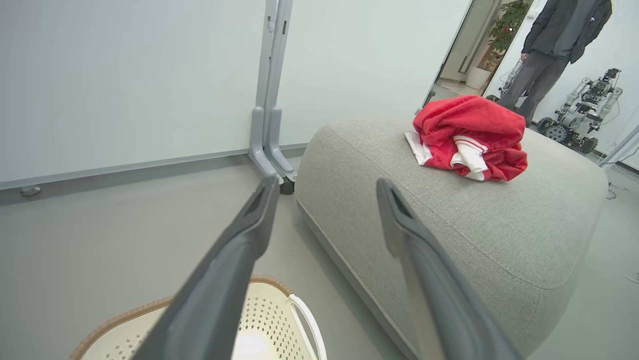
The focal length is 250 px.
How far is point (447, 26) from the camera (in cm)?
113.5
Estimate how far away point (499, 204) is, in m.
0.399
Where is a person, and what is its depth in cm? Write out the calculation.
Pixel: (554, 44)
Endpoints: (529, 32), (569, 63)
Size in pixels = √((569 - 529)² + (63 - 32)²) = 51 px
Real size ≈ 43.9 cm
Depth = focal length × real size / size in pixels = 250 × 43.9 / 51 = 215.2 cm
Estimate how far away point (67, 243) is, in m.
0.513
